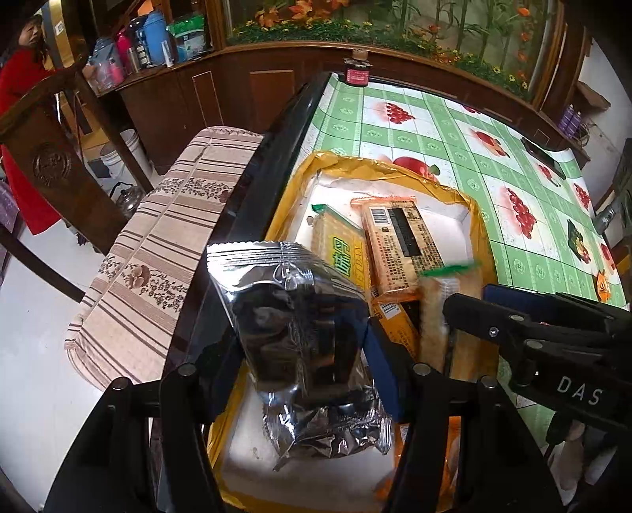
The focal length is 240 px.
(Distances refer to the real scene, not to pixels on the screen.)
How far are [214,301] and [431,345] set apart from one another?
167mm

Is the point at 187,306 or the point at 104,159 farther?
the point at 104,159

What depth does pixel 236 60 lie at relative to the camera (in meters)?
0.88

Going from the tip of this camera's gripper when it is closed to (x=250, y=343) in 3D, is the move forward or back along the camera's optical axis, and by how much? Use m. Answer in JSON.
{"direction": "back", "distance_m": 0.032}

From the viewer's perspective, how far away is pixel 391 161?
0.29 m

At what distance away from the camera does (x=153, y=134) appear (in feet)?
3.66

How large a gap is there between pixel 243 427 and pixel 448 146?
451 millimetres

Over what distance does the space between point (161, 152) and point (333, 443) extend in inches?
64.49

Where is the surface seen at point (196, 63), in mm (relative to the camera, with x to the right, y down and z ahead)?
(-527, -957, 813)

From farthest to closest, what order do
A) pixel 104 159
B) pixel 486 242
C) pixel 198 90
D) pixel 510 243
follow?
1. pixel 104 159
2. pixel 198 90
3. pixel 510 243
4. pixel 486 242

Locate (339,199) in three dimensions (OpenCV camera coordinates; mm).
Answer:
(37, -62, 244)

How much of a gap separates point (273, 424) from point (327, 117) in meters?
0.39

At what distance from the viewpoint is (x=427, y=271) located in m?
0.16

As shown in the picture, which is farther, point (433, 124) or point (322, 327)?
point (433, 124)

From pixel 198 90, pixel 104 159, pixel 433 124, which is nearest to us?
pixel 433 124

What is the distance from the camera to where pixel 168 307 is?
0.37 meters

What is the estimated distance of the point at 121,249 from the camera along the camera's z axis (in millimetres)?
420

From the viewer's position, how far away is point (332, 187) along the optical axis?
0.804ft

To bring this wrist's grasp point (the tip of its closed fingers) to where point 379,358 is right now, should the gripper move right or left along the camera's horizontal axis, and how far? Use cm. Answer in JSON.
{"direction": "right", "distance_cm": 3.0}

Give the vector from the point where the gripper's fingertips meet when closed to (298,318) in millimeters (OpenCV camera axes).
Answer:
(-2, -10, -32)

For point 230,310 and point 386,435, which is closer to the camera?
point 230,310

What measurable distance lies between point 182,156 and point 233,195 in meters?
0.46

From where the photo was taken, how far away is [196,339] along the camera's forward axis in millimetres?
174

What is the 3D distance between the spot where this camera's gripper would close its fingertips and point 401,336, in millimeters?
82

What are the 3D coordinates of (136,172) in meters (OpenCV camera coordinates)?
(-0.462, -0.239, 0.523)

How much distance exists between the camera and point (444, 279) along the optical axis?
13.7cm
